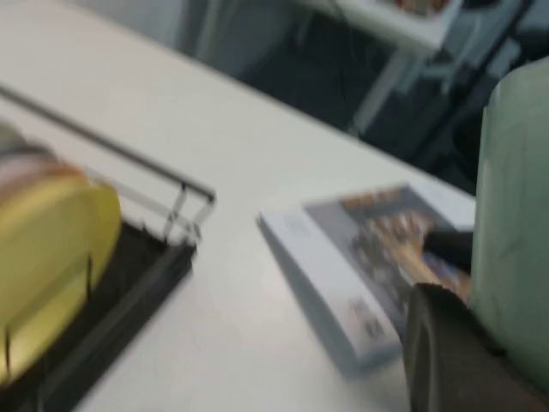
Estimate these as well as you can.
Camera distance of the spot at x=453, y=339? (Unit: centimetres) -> Approx. 8.7 centimetres.
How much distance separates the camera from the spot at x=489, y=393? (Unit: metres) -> Approx. 0.071 metres.
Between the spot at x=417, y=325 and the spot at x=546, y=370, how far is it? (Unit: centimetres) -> Approx. 2.2 centimetres.
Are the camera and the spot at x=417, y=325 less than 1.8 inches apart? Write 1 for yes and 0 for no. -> 0
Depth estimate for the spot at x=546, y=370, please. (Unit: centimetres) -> Approx. 8.7 centimetres.
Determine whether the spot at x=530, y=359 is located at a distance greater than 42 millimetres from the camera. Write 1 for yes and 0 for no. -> 1
